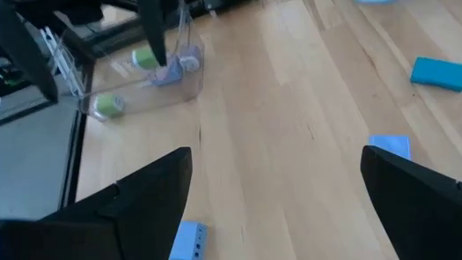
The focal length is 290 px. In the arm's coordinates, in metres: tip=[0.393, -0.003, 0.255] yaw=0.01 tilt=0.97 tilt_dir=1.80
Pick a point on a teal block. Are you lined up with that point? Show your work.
Teal block: at (435, 72)
Going straight down, the gripper lands at: (334, 248)
Error right in the picture ≈ 0.164 m
Error up in the picture ≈ 0.205 m
Picture right, in the arm's axes = (cos(yaw), sin(yaw)) = (cos(0.01), sin(0.01)) = (1.000, 0.010)
Picture up, in the arm's axes = (-sin(yaw), cos(yaw)) = (-0.010, 1.000)
Move = error right · picture right + error up · picture up = 0.164 · (1.000, 0.010) + 0.205 · (-0.010, 1.000) = (0.162, 0.207) m
New position = tip + move = (0.393, -0.003) + (0.162, 0.207) = (0.555, 0.204) m
Distance to move = √(0.162² + 0.207²) = 0.263 m
Lined up (within 0.02 m)? 0.263 ≥ 0.02, so no
